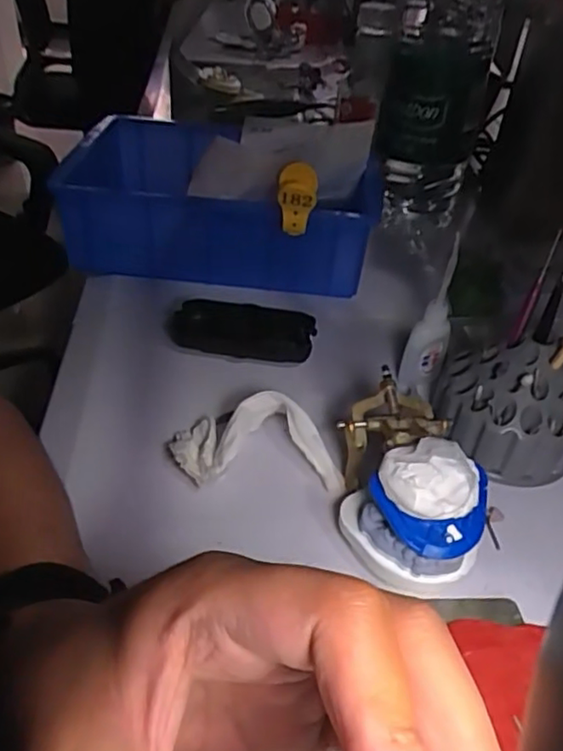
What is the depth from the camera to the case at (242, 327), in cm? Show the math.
Edges: (168, 319), (312, 342)
True span parallel to the image plane ≈ 12.2 cm
Span in pixels = √((312 − 168)² + (342 − 319)²) = 146 px
Focal length ≈ 620 px
Distance from the camera = focal length × true span ÷ span in pixels = 620 × 12.2 ÷ 146 = 51.8 cm
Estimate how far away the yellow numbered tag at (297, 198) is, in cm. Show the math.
Edges: (299, 161), (294, 236)
True span parallel to the image plane ≈ 6.3 cm
Span in pixels = √((299 − 294)² + (236 − 161)²) = 75 px
Distance from the camera = focal length × true span ÷ span in pixels = 620 × 6.3 ÷ 75 = 52.1 cm
